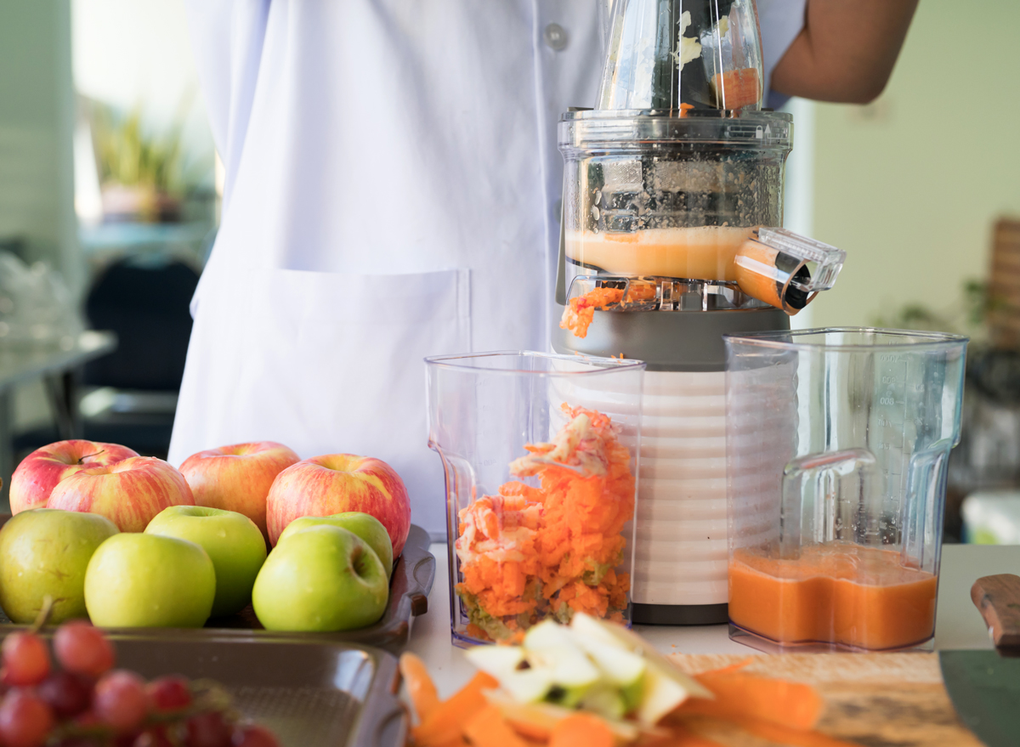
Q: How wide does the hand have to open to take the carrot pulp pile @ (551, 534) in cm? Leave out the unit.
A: 8.8
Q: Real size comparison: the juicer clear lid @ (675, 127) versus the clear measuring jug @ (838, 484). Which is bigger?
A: clear measuring jug
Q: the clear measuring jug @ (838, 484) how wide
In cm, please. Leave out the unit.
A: 11.3
